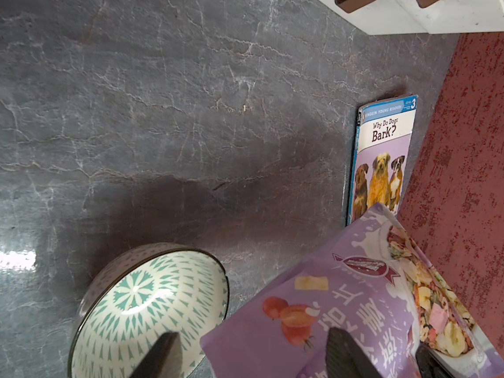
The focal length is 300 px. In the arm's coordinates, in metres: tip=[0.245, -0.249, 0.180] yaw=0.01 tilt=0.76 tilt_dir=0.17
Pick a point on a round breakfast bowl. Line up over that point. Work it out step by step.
Round breakfast bowl: pixel (158, 290)
Where the gripper would land: (91, 188)
Error right in the image ≈ 0.033 m
Error up in the image ≈ -0.095 m
Image right, in the arm's axes = (cos(yaw), sin(yaw)) = (cos(0.01), sin(0.01)) = (1.000, 0.010)
Image up, in the arm's axes = (-sin(yaw), cos(yaw)) = (-0.010, 1.000)
Move = error right × image right + error up × image up = 0.033 × (1.000, 0.010) + (-0.095) × (-0.010, 1.000) = (0.034, -0.095) m
Target = tip + move = (0.245, -0.249) + (0.034, -0.095) = (0.279, -0.344) m
Distance to move = √(0.034² + (-0.095)²) = 0.101 m
Lined up before the move (within 0.02 m)? 0.101 ≥ 0.02, so no
